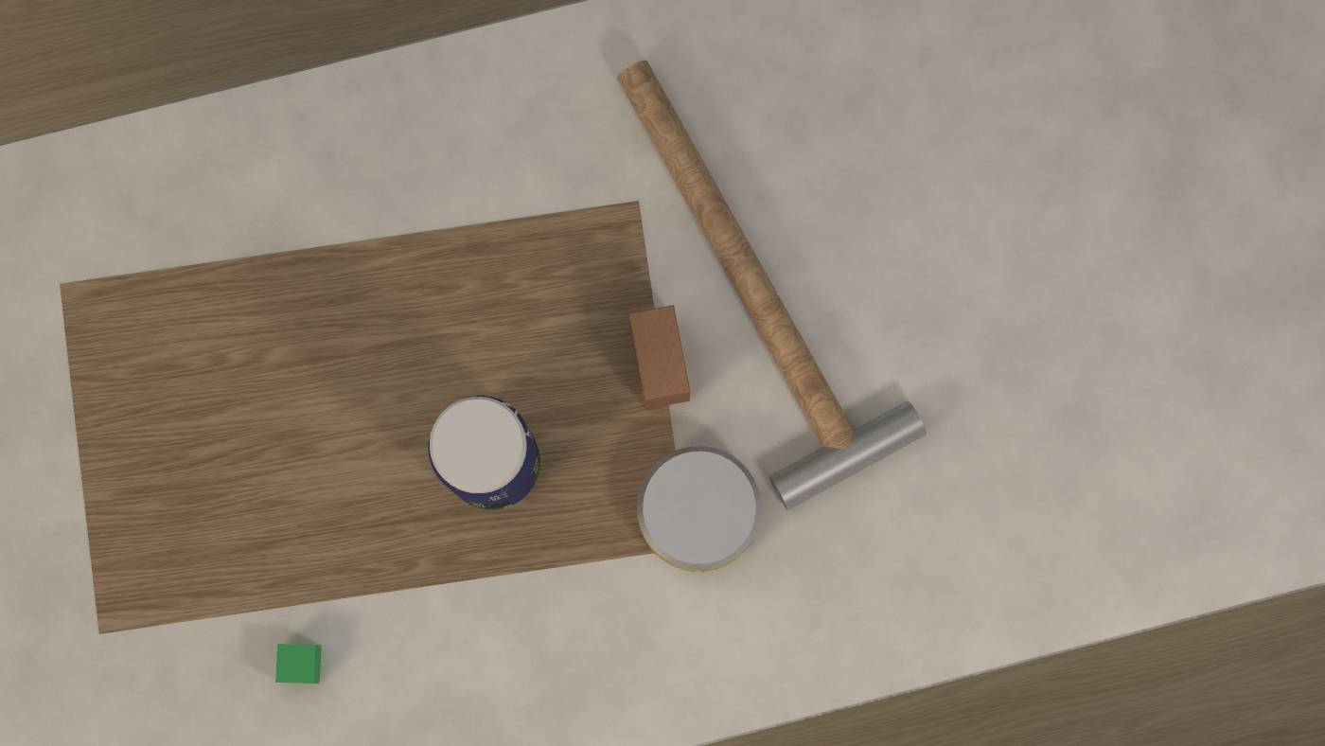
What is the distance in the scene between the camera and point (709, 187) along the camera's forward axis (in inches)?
62.49

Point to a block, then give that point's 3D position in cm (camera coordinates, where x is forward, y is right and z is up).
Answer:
[298,664], at (154.3, -24.7, -19.8)

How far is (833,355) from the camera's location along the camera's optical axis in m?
1.596

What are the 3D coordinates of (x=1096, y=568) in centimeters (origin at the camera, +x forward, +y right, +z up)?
(157.7, 30.2, -13.6)

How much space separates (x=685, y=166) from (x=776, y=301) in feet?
0.376

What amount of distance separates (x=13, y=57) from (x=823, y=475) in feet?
4.408

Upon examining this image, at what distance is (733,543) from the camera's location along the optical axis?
1.543 meters

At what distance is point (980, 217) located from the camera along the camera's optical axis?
1.609 m

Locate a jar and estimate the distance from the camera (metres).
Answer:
(485, 452), 1.454 metres

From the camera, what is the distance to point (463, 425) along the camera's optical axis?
1456 mm

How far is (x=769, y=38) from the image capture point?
162.6 centimetres

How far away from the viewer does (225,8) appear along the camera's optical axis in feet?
8.308

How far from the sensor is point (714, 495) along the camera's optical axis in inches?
60.93

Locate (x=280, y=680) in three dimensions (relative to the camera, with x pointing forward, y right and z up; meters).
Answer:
(1.542, -0.259, -0.209)

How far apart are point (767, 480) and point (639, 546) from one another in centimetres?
10.0

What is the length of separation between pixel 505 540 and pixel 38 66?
1.202 metres
